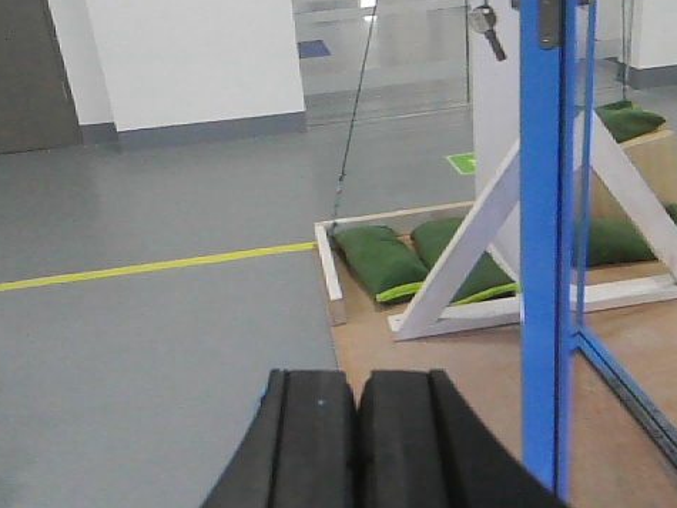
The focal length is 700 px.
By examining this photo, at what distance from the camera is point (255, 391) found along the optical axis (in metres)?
1.708

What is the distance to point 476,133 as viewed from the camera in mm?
2170

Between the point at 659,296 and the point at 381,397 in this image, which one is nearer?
the point at 381,397

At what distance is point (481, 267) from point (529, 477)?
6.315 feet

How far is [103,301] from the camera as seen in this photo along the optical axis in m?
2.225

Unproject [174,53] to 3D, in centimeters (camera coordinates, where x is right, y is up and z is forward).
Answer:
(-82.9, 101.6, 357.9)

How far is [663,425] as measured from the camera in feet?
4.509

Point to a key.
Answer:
(486, 23)

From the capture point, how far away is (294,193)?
9.625 feet

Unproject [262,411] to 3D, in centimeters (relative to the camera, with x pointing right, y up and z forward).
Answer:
(-1.2, -2.5, 11.4)

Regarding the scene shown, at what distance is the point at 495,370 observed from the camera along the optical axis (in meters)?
1.653

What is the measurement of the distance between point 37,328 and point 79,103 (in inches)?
83.99

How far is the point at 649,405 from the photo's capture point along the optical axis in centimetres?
143.0

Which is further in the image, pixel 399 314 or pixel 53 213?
pixel 53 213

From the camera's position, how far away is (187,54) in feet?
11.770

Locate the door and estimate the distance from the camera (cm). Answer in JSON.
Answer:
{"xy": [543, 274], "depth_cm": 77.4}

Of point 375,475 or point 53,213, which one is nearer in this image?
point 375,475

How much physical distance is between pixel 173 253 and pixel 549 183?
1.959 m

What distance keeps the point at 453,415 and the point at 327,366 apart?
1.673m
